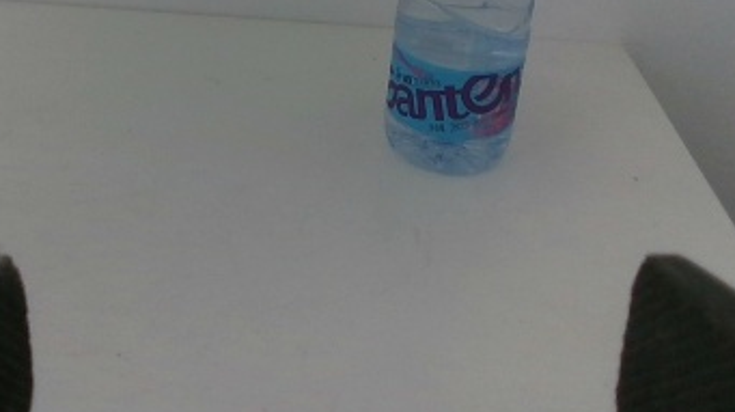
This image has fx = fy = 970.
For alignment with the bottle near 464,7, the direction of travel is right.
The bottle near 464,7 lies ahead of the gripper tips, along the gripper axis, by 32.9 cm.
